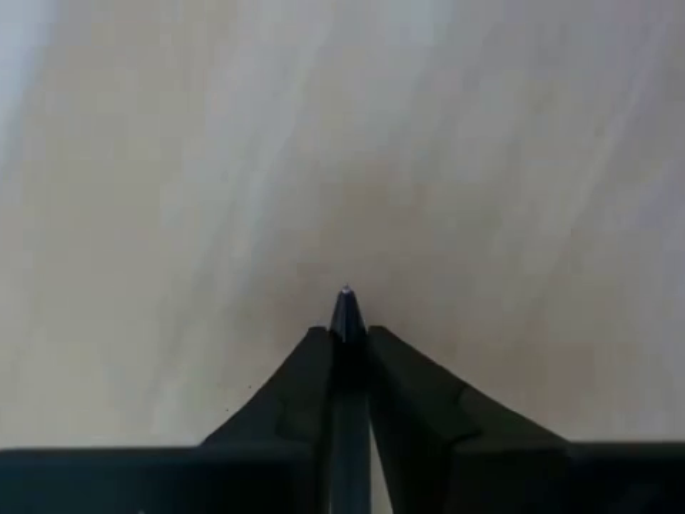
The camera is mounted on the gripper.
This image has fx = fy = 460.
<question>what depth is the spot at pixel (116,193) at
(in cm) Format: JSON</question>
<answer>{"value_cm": 11.4}</answer>
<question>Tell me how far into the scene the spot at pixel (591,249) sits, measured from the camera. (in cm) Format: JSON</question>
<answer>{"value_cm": 11.2}</answer>
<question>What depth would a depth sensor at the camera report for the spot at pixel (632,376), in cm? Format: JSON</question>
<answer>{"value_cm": 11.5}</answer>
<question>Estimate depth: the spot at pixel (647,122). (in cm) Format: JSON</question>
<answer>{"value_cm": 11.0}</answer>
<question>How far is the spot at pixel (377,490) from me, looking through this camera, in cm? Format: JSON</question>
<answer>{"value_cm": 11.7}</answer>
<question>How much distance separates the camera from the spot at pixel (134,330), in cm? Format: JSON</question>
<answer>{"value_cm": 11.7}</answer>
